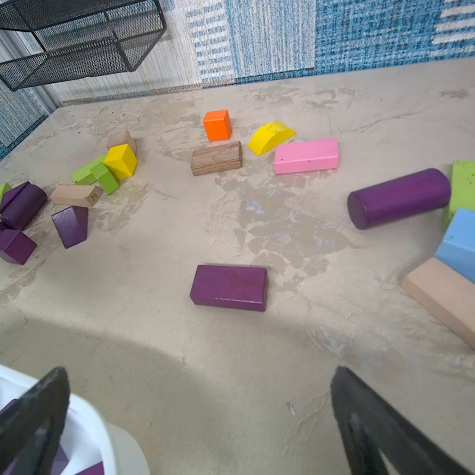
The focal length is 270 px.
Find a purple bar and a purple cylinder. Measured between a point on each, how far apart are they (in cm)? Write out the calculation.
Purple bar: at (228, 287), depth ≈ 21.1 cm
Purple cylinder: at (398, 198), depth ≈ 19.9 cm
Gap across the image ≈ 14.1 cm
Depth gap = 21.1 - 19.9 = 1.2 cm
Total distance = √(gap across the image² + depth gap²) = √(14.1² + 1.2²) = 14.2 cm
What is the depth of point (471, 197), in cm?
19.3
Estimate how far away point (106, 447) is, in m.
0.123
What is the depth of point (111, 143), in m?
0.382
